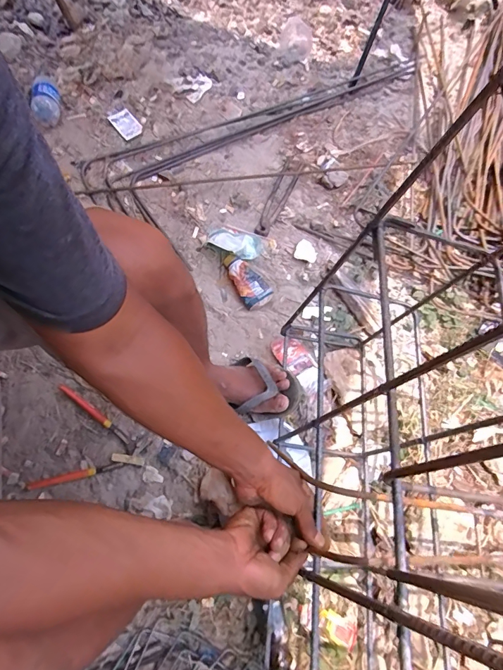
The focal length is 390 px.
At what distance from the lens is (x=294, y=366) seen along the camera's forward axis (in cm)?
83.9

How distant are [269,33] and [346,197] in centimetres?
59.0

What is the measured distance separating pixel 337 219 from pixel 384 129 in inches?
12.56

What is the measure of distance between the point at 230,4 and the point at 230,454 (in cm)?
134.6

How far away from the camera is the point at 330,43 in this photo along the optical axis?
3.762ft

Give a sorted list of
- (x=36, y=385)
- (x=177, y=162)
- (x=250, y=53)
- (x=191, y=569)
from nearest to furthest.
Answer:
(x=191, y=569)
(x=36, y=385)
(x=177, y=162)
(x=250, y=53)

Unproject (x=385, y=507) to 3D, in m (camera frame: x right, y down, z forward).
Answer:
(0.255, 0.329, 0.746)

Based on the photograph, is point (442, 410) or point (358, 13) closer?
point (442, 410)

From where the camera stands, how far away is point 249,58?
1113 millimetres

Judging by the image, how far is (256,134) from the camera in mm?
1035

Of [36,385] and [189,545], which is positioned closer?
[189,545]

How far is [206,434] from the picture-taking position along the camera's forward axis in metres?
0.417

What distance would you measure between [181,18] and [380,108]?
2.074ft

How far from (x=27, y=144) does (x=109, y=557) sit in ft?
1.098

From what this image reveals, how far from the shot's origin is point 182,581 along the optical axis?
39.4 cm

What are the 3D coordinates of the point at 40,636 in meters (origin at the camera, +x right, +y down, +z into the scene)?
(-0.175, 0.251, 0.326)

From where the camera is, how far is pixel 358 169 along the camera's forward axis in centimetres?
101.9

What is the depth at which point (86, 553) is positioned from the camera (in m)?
0.340

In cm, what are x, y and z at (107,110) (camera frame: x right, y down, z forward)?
(-37.5, -58.5, 102.1)

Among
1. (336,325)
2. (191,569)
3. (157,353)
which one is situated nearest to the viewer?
(157,353)

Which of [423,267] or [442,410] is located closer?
[442,410]

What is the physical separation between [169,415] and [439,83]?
122.7 cm

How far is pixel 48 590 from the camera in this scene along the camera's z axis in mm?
313
